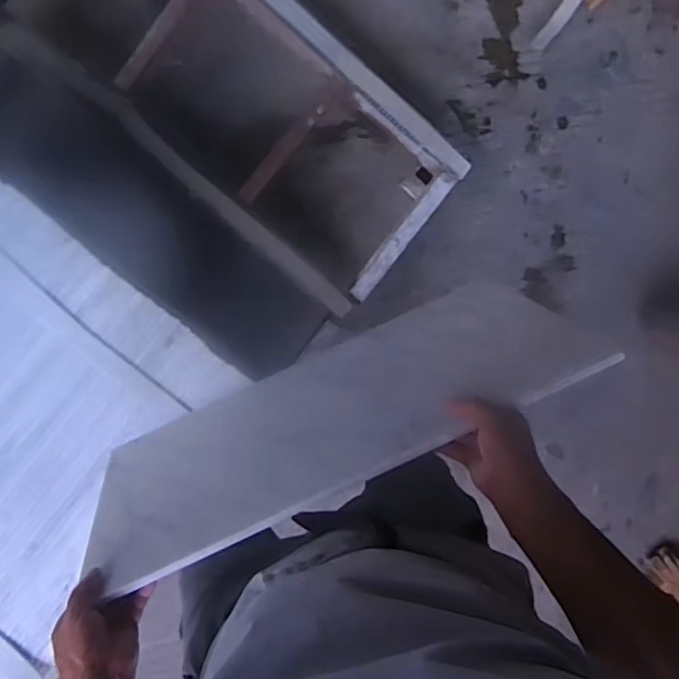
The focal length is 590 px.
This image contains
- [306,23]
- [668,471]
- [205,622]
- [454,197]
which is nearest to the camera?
[205,622]

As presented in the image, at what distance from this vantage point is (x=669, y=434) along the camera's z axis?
5.590 ft

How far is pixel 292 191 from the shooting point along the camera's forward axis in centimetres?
148.1

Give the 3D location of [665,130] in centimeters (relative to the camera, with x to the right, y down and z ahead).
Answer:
(88.6, -56.7, 161.4)

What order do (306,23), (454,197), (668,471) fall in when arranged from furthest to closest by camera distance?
(668,471)
(454,197)
(306,23)

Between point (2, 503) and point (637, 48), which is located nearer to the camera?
point (2, 503)

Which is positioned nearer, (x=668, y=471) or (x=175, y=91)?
(x=175, y=91)

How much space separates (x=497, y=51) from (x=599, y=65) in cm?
28.2

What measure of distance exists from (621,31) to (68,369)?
159.4 cm

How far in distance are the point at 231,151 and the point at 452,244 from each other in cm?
59.3

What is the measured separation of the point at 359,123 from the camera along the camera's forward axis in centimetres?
143.2

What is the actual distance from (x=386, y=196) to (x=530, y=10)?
2.042ft

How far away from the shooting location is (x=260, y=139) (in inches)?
55.67

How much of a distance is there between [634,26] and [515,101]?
1.249 ft

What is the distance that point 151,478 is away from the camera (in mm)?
750

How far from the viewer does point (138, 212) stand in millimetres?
1261

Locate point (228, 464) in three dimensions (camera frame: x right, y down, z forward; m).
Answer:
(-0.137, 0.155, 0.726)

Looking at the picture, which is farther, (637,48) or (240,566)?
(637,48)

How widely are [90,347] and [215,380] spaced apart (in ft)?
0.644

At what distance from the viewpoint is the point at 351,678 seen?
0.965 ft

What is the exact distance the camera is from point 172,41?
1.299m

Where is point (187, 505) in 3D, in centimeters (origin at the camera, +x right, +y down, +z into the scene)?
(-17.7, 19.2, 68.0)

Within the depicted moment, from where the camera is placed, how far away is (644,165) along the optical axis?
162.1 centimetres
